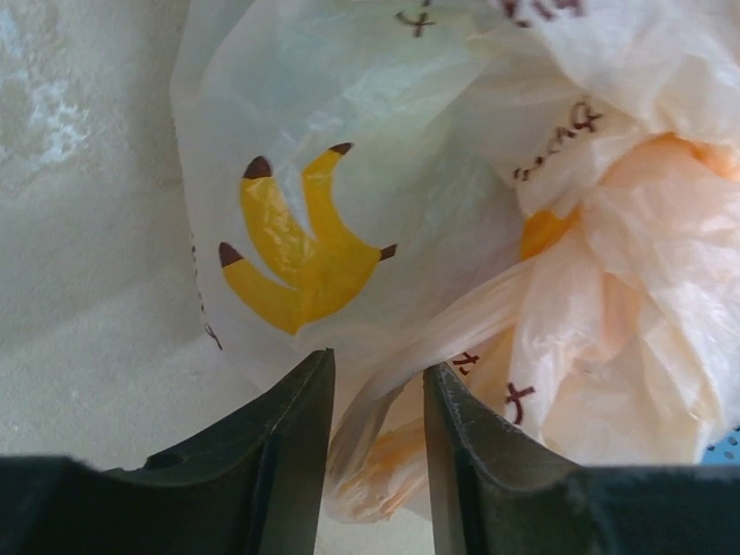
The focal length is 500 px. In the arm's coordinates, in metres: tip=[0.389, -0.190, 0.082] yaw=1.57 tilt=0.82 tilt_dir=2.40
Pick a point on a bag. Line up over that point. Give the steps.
Bag: pixel (427, 340)
Going straight down, the gripper lands at: (377, 363)
Gap right in the image: about 0.005 m
Gap up in the image: about 0.012 m
Image right, in the arm's axes = (cos(yaw), sin(yaw)) = (cos(1.57), sin(1.57)) = (0.001, 1.000)
Image up, in the arm's axes = (-sin(yaw), cos(yaw)) = (-1.000, 0.001)
Move = gap right * image right + gap up * image up = 0.005 * (0.001, 1.000) + 0.012 * (-1.000, 0.001) = (-0.012, 0.005) m
Goal = tip + move = (0.389, -0.190) + (-0.012, 0.005) = (0.377, -0.185) m
Length of the move = sqrt((-0.012)^2 + 0.005^2) = 0.013 m
Lined up before the move (within 0.02 m)? 0.013 < 0.02, so yes
